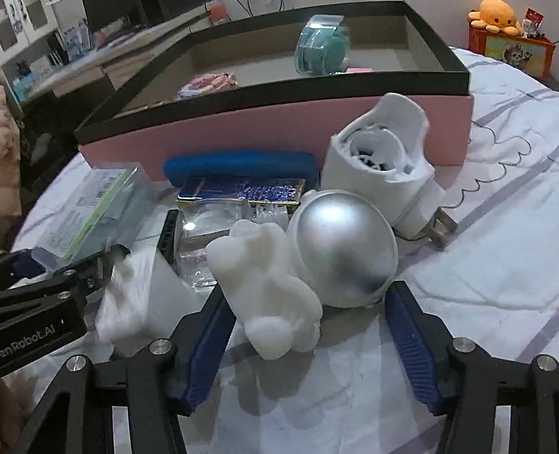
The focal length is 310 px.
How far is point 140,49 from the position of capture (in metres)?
0.899

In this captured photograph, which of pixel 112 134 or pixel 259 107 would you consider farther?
pixel 112 134

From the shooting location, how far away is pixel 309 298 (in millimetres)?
85

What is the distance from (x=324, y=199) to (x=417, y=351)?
0.197 feet

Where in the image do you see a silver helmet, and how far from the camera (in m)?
[310, 267], 0.095 m

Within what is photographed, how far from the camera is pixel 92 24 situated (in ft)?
4.028

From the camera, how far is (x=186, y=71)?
1.123 feet

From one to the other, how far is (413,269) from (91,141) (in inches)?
9.30

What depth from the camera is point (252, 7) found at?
1.127 metres

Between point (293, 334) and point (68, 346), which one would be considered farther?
point (68, 346)

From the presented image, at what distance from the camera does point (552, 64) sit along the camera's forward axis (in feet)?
2.518

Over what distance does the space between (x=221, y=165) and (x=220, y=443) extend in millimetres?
147

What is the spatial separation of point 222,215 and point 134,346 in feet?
0.280

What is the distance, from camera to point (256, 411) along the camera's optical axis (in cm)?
10.3

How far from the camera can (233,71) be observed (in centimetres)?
33.1

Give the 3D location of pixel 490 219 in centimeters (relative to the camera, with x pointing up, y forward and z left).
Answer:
(0.3, 12.7, -10.5)

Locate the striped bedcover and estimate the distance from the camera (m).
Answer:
[538,247], 0.108 m

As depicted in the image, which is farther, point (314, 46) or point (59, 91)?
point (59, 91)

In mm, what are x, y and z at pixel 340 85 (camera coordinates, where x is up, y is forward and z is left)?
(71, 140, -30)
